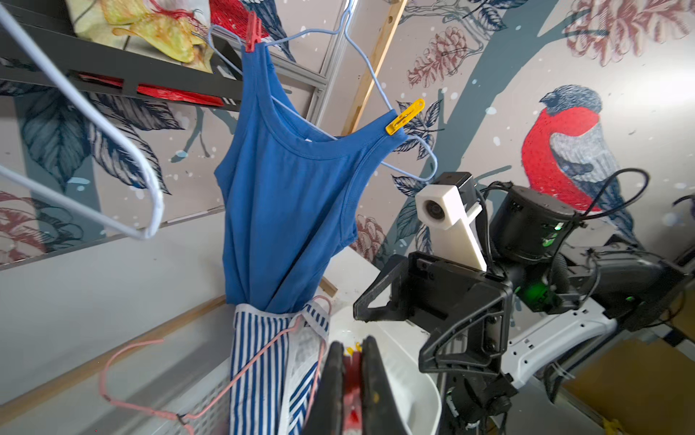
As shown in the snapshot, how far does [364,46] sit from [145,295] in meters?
0.820

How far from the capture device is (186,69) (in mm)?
341

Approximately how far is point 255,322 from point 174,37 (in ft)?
1.293

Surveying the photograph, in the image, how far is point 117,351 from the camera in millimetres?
362

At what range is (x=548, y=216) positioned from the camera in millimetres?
227

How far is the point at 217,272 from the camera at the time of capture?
54.7 cm

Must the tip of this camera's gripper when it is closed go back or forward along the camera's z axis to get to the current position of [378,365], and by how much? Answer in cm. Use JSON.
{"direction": "back", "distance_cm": 1.8}

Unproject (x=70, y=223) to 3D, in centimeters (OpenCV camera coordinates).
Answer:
(-53.4, 1.9, 47.3)

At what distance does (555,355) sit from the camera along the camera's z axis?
1.401 ft

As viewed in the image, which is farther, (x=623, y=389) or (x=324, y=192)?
(x=623, y=389)

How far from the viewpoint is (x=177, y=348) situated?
0.399m

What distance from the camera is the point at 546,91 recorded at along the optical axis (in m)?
0.589

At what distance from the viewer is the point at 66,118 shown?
41.0 centimetres

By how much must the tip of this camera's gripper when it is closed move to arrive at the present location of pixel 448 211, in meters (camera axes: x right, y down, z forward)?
(0.084, -0.051, 0.106)

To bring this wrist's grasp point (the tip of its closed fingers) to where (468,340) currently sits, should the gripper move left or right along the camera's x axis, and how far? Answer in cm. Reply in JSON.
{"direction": "right", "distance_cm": 9.4}

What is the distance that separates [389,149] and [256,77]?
0.222m

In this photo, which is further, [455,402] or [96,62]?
[455,402]

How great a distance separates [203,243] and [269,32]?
0.517m

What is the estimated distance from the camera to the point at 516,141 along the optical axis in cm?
63.8

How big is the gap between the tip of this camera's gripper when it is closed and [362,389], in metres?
0.026

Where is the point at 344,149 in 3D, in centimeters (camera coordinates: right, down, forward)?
(-0.3, -8.4, 34.6)

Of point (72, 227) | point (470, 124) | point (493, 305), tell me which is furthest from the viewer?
point (470, 124)

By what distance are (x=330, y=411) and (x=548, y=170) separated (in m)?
0.777

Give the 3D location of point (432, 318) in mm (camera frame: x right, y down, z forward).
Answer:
(87, 99, 244)

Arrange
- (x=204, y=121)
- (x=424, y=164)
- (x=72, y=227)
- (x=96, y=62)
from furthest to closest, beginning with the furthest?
(x=424, y=164), (x=204, y=121), (x=72, y=227), (x=96, y=62)

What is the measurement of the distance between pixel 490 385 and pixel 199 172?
0.811 m

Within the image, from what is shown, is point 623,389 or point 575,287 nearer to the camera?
point 575,287
